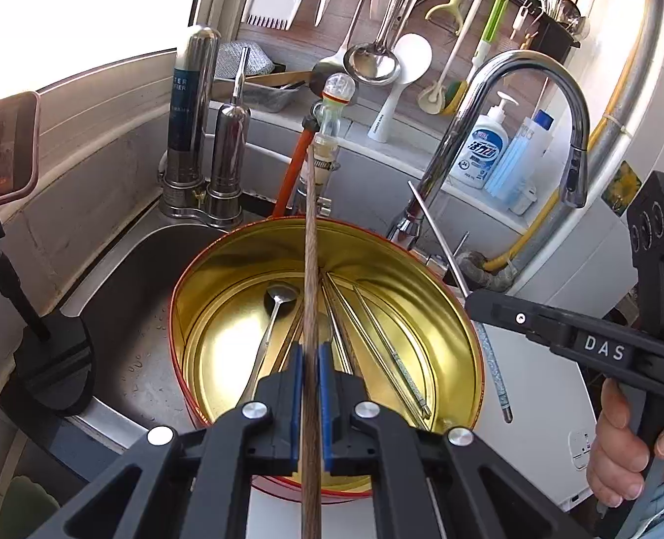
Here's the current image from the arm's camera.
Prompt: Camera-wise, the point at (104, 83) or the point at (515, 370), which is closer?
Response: The point at (104, 83)

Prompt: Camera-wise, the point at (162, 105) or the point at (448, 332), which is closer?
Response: The point at (448, 332)

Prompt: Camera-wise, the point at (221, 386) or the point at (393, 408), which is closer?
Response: The point at (221, 386)

